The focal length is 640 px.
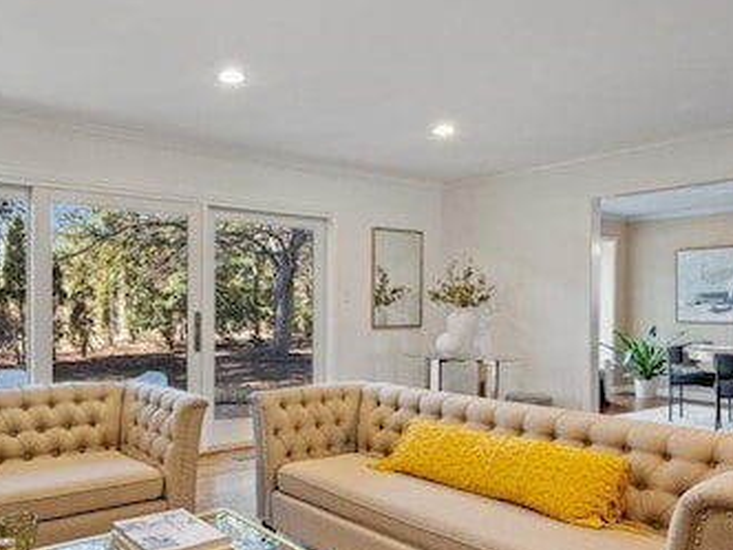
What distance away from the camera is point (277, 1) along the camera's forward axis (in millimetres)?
2721

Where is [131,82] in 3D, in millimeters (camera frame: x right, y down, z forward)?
(-1310, -1064, 3472)

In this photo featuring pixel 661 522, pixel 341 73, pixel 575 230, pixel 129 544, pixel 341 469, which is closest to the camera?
pixel 129 544

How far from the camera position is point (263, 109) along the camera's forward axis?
13.4ft

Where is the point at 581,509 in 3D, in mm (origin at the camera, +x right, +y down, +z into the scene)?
(702, 798, 2290)

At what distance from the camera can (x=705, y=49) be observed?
3609 mm

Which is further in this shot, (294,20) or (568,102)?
(568,102)

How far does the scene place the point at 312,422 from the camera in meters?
3.17

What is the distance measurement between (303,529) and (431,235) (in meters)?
4.23

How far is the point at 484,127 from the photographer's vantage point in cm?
479

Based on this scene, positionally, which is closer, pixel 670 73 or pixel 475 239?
pixel 670 73

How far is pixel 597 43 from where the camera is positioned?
11.2 feet

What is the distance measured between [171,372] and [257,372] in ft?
2.67

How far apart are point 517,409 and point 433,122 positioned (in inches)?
93.9

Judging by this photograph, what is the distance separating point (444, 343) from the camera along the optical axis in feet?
19.3

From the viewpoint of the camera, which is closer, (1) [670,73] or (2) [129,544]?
(2) [129,544]

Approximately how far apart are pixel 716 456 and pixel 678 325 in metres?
7.26

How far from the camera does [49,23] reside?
271cm

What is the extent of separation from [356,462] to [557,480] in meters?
0.94

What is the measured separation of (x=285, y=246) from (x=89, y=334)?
6.23ft

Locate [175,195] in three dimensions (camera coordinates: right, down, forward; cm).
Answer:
(-142, -59, 462)

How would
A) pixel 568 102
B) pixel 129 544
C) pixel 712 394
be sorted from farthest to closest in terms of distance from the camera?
pixel 712 394, pixel 568 102, pixel 129 544

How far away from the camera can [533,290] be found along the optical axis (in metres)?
6.08
